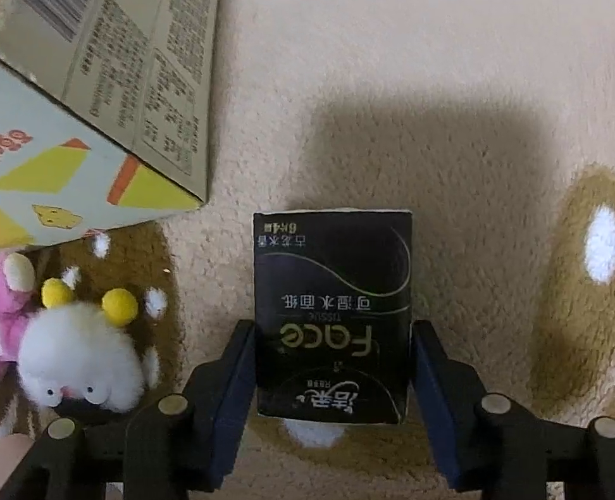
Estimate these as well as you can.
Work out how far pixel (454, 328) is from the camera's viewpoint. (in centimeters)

Approximately 12.7 cm.

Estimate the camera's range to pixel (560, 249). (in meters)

0.120 m from the camera.

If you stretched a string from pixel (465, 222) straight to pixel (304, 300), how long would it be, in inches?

Approximately 2.6 in.

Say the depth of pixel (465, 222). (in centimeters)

The depth is 13.2 cm.

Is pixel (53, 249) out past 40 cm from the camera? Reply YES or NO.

NO

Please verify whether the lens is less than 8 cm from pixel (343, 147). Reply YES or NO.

NO

